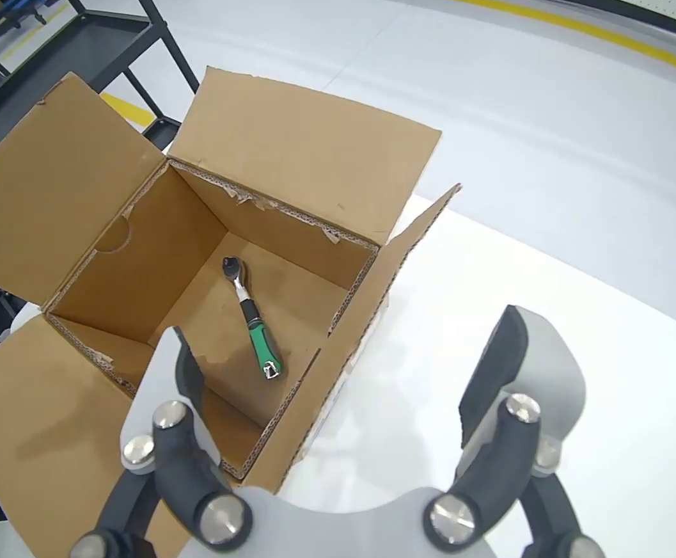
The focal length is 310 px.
[request] depth of the desk near x=643, y=353
A) 0.092 metres
B) 0.334 metres
C) 0.176 metres
D) 0.637 metres
[reply] B
[request] Tell which is farther away: the point at x=602, y=41 or the point at x=462, y=290.
A) the point at x=462, y=290
B) the point at x=602, y=41
[reply] B
[request] Relative to the camera, is the point at x=442, y=95 nearer than the point at x=145, y=356?
A) Yes
B) No
[reply] B
[request] Work out which of the point at x=658, y=62 and the point at x=38, y=166 is closer to the camera.
A) the point at x=38, y=166
B) the point at x=658, y=62
[reply] A
[request] Please estimate how far the point at x=602, y=41 lies from the desk near x=643, y=353.
A) 1.979 metres
B) 0.331 metres
C) 1.090 metres
D) 0.600 metres
[reply] A
[request] Find the distance between the point at x=573, y=500 and the camera.
A) 0.603 metres
B) 1.221 metres
C) 2.476 metres
D) 0.297 metres
[reply] D
[request] Taking depth into account, what's the distance between the point at x=145, y=356 and the point at x=38, y=166?
A) 0.241 metres
B) 0.517 metres
[reply] A
